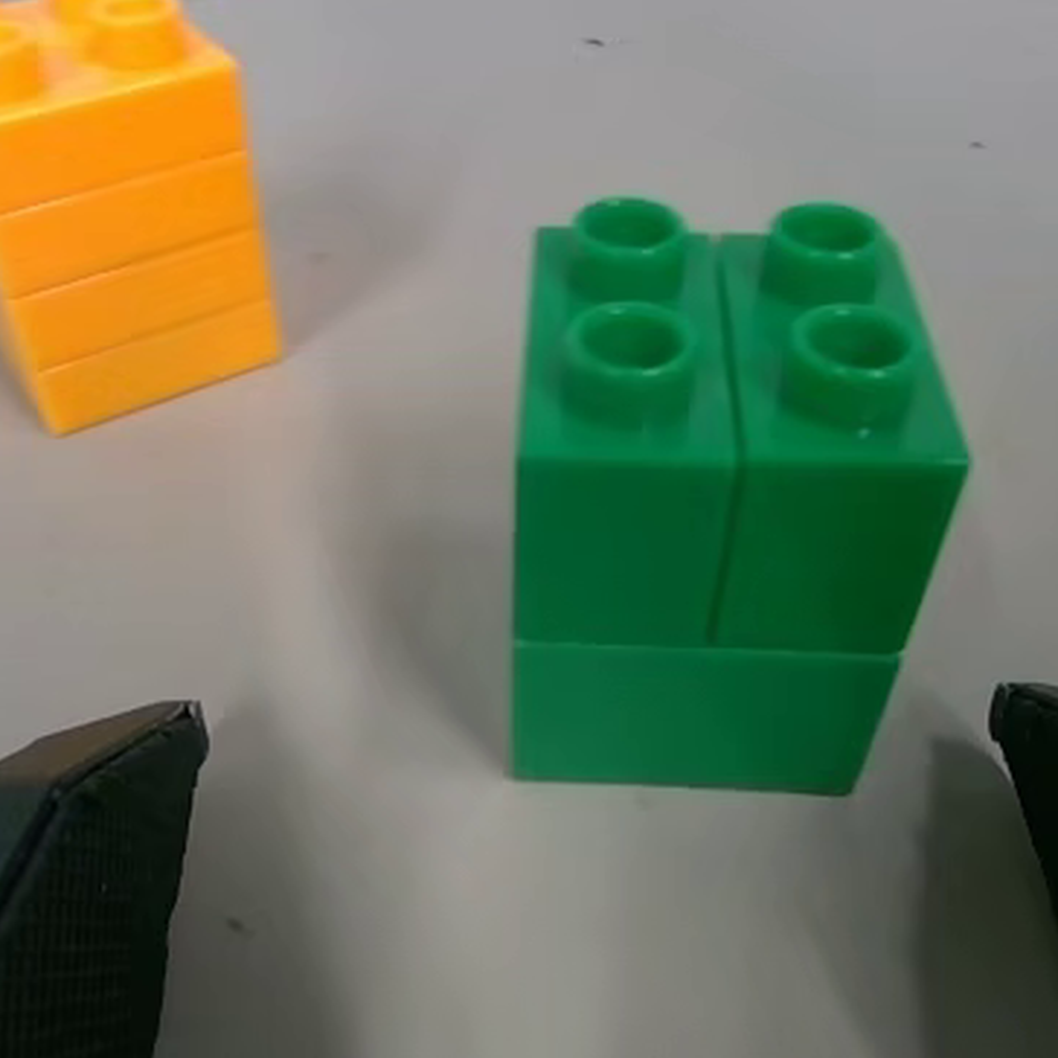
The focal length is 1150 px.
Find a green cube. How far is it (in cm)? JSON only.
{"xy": [855, 454], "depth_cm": 8.0}
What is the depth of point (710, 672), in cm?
9.4
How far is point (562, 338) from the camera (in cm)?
8.9
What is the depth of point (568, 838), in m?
0.10
